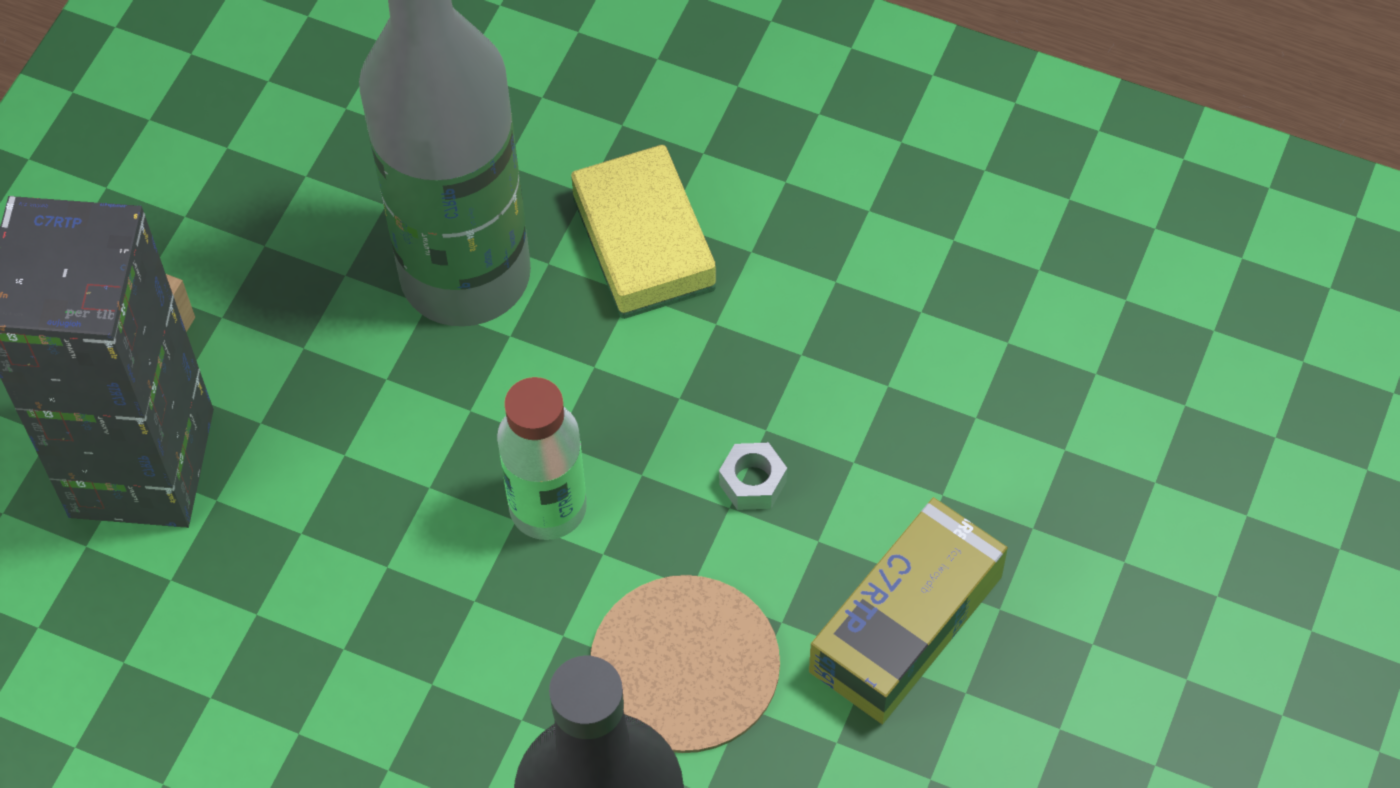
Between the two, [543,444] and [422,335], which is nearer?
[543,444]

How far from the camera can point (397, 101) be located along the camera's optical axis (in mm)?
1362

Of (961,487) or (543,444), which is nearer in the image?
(543,444)

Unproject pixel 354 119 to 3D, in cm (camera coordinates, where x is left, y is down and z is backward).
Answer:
(20.6, -16.3, -160.6)

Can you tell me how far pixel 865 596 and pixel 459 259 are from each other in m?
0.289

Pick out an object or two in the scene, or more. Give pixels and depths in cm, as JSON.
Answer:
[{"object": "nut", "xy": [758, 460], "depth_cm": 148.1}, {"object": "box", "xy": [907, 610], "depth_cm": 140.3}]

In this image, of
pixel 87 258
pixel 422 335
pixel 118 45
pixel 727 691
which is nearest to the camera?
pixel 87 258

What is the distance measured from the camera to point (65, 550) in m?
1.469

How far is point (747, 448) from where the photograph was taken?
58.08 inches

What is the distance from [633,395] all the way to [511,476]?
122 millimetres

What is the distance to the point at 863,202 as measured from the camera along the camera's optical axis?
1572mm

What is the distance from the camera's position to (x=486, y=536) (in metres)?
1.470

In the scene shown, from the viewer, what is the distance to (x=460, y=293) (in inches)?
59.20

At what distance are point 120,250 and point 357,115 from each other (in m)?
0.318

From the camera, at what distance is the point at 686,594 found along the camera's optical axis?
56.98 inches

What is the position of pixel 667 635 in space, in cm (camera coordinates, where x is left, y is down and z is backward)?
(1.7, 12.9, -143.6)

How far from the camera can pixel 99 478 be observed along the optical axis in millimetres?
1431

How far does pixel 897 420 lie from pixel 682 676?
0.196 m
